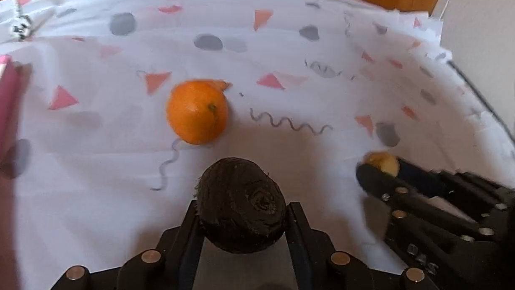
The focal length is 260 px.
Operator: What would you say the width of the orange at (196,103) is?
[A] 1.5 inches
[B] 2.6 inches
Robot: [A]
